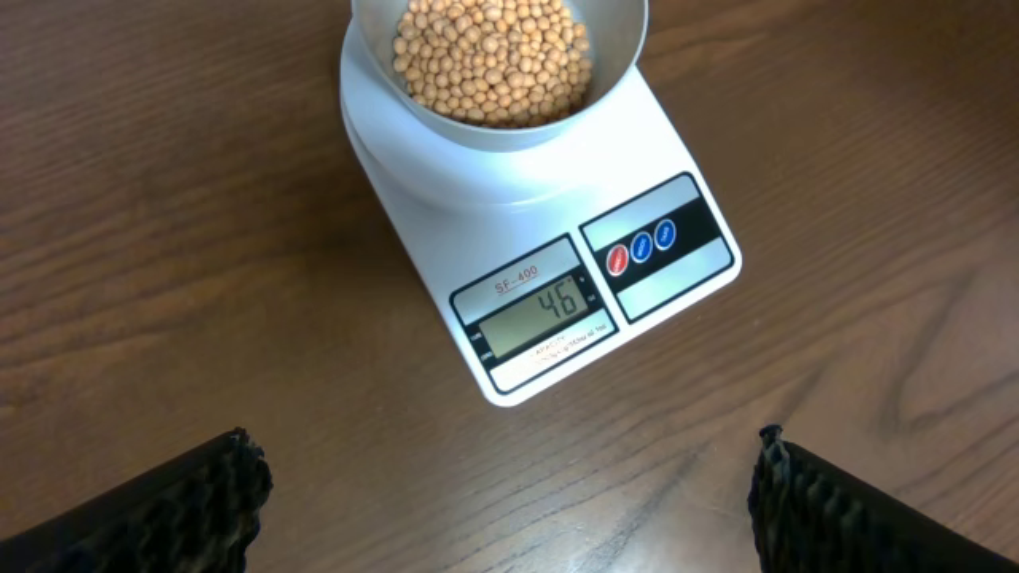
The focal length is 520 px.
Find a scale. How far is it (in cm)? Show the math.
Location: (567, 239)
Opposite edges: (399, 233), (654, 98)
Size in pixels = sqrt((654 - 399)**2 + (233 - 98)**2) = 289 px
True size ~ 15.0 cm
Distance = focal length * true size / size in pixels = 520 * 15.0 / 289 = 27.0 cm
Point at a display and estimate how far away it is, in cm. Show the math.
Location: (558, 304)
Opposite edges: (487, 340), (579, 293)
Size in pixels = sqrt((579 - 487)**2 + (340 - 293)**2) = 103 px
True size ~ 5.1 cm
Distance = focal length * true size / size in pixels = 520 * 5.1 / 103 = 25.7 cm
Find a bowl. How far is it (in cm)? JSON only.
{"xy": [610, 50], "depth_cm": 23.5}
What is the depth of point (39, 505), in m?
0.23
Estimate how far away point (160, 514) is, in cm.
7.1
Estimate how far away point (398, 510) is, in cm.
24.8
